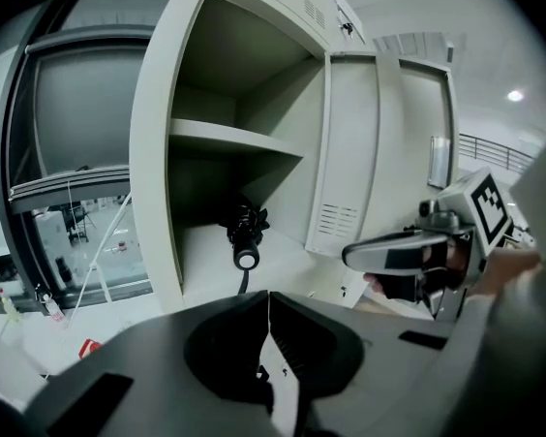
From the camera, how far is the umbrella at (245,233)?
0.262m
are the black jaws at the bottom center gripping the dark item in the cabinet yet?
No, the dark item is still sitting in the cabinet, clear of the jaws.
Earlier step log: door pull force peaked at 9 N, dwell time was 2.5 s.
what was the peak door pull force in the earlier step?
The door pull force peaked at 9 N.
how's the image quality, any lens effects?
It's a wide-angle view with visible distortion and dark corners, and it's a bit soft.
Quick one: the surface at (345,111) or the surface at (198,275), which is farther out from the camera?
the surface at (345,111)
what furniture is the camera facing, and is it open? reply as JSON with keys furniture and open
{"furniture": "cabinet", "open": true}
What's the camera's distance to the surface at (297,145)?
0.281m
